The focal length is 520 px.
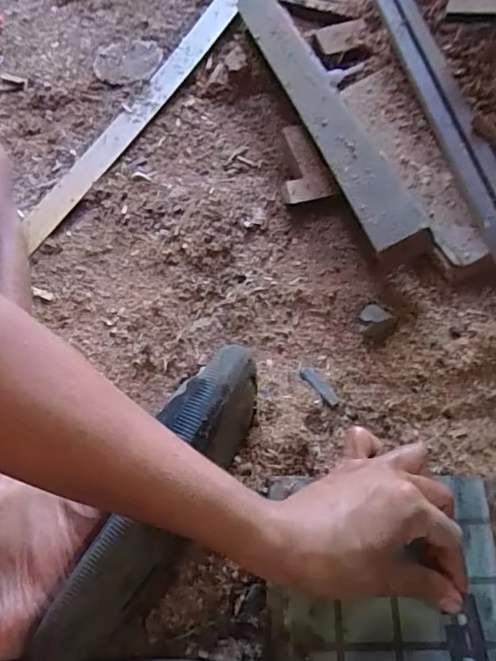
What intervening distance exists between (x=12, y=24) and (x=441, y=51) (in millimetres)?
621

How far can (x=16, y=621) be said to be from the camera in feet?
1.140

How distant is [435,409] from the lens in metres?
0.454

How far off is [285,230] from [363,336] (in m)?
0.158

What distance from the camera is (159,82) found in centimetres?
71.4

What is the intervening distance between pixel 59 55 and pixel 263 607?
760 mm

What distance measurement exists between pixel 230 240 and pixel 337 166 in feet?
0.448

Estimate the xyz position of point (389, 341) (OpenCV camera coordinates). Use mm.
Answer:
(135, 11, 488)

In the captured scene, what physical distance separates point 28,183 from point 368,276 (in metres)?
0.424

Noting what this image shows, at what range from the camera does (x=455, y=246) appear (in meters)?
0.509

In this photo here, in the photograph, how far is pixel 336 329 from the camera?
511mm

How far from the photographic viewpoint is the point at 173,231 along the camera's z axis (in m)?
0.599

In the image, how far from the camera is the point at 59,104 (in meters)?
0.715

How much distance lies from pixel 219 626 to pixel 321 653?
0.270 ft

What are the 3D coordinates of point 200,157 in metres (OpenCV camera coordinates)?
(-0.058, -0.211, 0.656)

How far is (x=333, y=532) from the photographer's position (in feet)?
0.994

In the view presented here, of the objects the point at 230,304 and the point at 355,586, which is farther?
the point at 230,304

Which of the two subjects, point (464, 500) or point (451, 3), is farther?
point (451, 3)

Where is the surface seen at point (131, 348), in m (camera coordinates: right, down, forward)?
(-0.117, 0.019, 0.529)

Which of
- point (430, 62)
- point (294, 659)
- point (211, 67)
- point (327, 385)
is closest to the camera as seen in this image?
point (294, 659)

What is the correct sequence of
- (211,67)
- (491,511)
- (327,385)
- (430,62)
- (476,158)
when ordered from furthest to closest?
(211,67) → (430,62) → (476,158) → (327,385) → (491,511)

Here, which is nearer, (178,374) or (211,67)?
(178,374)

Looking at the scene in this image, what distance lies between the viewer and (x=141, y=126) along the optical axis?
680 mm
